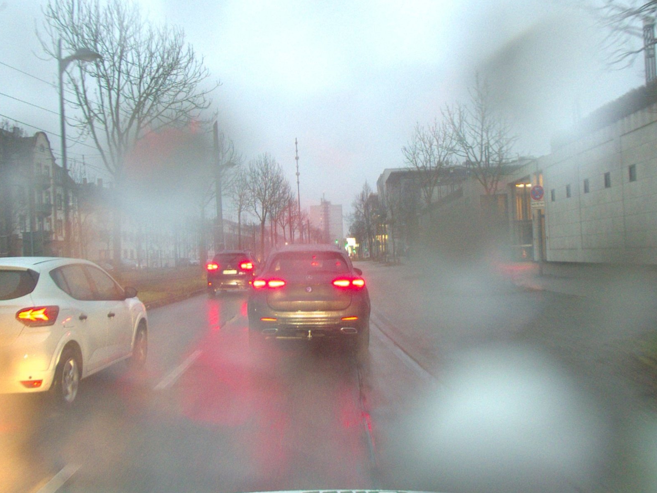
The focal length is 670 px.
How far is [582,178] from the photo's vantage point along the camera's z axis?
31298 mm

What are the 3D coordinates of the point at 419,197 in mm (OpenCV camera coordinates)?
(4519, -2310, 33271)

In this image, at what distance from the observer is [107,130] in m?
19.9

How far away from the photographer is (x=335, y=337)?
925 centimetres

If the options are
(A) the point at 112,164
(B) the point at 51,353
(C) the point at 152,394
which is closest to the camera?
(B) the point at 51,353

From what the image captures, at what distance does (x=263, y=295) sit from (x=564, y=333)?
15.6 ft

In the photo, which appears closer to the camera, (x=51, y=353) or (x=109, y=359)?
(x=51, y=353)

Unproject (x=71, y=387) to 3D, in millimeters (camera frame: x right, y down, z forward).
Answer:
(-2475, 1289, 6418)

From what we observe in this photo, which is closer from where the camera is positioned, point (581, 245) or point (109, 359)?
point (109, 359)

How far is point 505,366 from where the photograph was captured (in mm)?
8351

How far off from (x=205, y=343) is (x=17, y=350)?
11.9ft

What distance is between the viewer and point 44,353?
19.5 ft

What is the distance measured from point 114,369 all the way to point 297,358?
8.33ft

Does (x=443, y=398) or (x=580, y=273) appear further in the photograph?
(x=580, y=273)

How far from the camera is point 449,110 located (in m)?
20.9

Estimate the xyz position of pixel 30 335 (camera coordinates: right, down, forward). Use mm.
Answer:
(-2624, 746, 5859)

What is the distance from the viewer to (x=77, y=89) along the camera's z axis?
63.7 feet

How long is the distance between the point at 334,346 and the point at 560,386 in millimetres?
3282

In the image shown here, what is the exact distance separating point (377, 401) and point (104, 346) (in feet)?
12.3

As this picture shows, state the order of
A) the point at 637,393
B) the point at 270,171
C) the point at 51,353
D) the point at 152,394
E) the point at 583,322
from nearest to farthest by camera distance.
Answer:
the point at 51,353 → the point at 637,393 → the point at 152,394 → the point at 583,322 → the point at 270,171

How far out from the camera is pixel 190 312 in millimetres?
9063

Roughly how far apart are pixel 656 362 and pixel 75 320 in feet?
20.2

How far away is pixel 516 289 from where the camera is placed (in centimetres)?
1898
